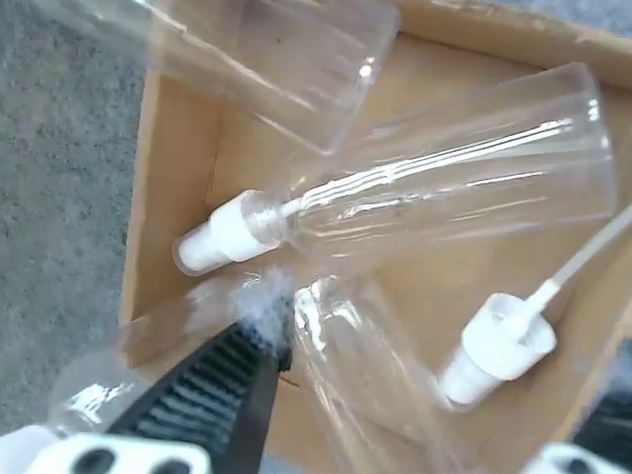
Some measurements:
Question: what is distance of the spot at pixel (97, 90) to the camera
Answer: about 19.7 centimetres

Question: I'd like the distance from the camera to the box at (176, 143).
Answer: about 16.8 centimetres

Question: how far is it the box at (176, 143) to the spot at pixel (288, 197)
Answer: about 4.4 centimetres

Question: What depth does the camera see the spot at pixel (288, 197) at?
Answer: about 17.5 centimetres

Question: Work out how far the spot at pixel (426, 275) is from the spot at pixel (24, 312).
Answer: about 21.4 centimetres

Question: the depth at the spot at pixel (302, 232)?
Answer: about 17.7 centimetres

